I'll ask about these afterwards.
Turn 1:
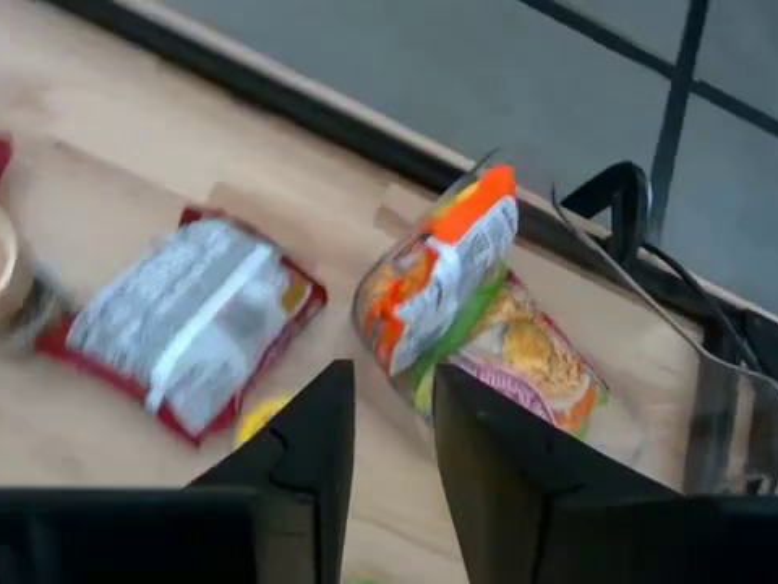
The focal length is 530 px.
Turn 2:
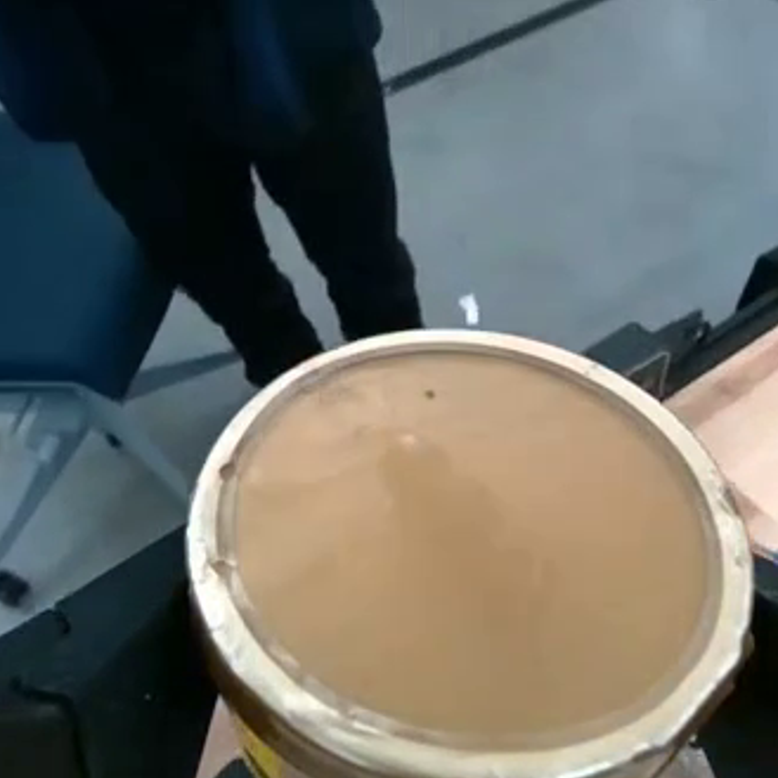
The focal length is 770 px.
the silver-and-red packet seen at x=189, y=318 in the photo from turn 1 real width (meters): 0.098
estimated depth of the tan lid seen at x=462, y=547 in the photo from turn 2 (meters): 0.081
